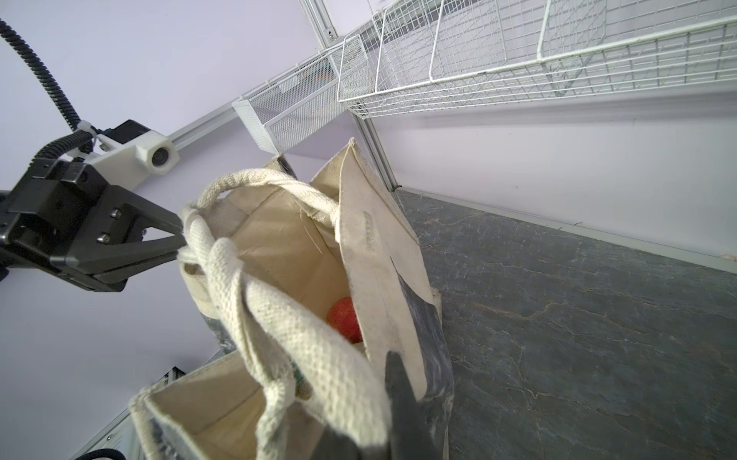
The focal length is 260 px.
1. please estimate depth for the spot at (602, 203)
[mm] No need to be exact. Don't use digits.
Four hundred eleven millimetres.
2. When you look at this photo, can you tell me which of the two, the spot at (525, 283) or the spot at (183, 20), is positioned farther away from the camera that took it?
The spot at (183, 20).
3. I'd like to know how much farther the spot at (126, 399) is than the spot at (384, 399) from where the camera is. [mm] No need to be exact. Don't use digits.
Five hundred six millimetres.
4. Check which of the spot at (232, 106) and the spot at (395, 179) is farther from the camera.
The spot at (395, 179).
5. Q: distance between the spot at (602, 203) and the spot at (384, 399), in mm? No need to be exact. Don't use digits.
Five hundred five millimetres.
